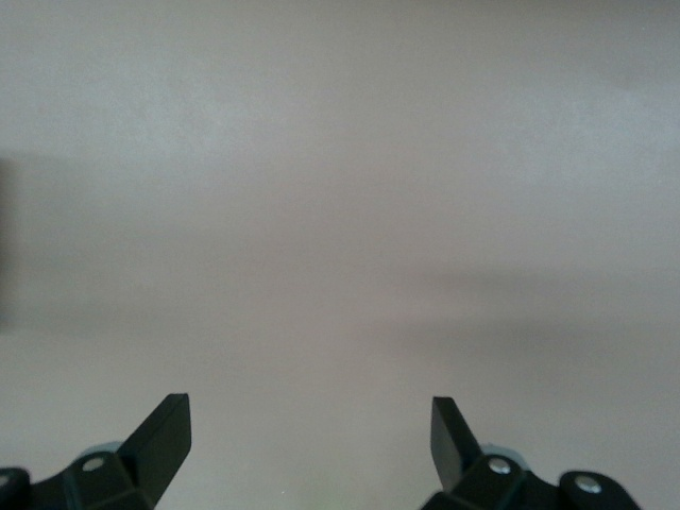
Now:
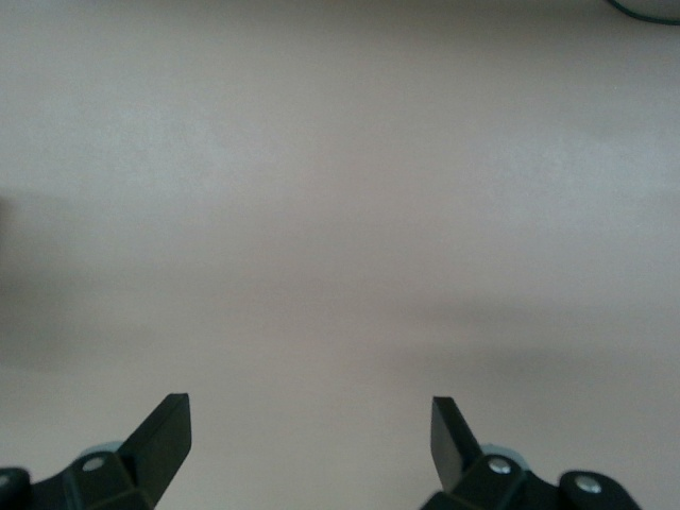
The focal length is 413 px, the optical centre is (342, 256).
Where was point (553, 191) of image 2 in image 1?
[570, 144]
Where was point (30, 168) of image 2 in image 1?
[25, 128]
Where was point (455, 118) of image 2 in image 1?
[467, 66]
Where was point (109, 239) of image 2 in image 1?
[110, 201]
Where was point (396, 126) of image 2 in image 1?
[404, 77]
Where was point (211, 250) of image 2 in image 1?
[214, 211]
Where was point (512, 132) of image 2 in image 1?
[528, 80]
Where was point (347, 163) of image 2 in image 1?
[353, 117]
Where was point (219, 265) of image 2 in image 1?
[222, 226]
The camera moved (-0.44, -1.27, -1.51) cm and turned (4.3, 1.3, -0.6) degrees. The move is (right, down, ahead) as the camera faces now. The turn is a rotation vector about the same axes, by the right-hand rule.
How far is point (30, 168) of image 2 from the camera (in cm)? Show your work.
In image 1: (25, 128)
Lens distortion: small
Without the rotation = (25, 128) rotated by (-4.3, -1.3, 0.6) degrees = (18, 156)
Disparity in x = 18 − 30 = -12 px
Pixels from centre = 18 − 342 = -324 px
Depth = (focal length × move right − pixels from centre × move ahead) ÷ disparity = (413 × (-0.44) − (-324) × (-1.51)) ÷ (-12) = (-181.72 − 489.24) ÷ (-12) = -670.96 ÷ (-12) = 55.9 cm
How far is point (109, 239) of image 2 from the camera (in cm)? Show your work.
In image 1: (110, 201)
Lens distortion: small
Without the rotation = (110, 201) rotated by (-4.3, -1.3, 0.6) degrees = (100, 229)
Disparity in y = 229 − 239 = -10 px
Pixels from centre = 229 − 256 = -27 px
Depth = (focal length × move down − pixels from centre × move ahead) ÷ disparity = (413 × (-1.27) − (-27) × (-1.51)) ÷ (-10) = (-524.51 − 40.77) ÷ (-10) = -565.28 ÷ (-10) = 56.5 cm
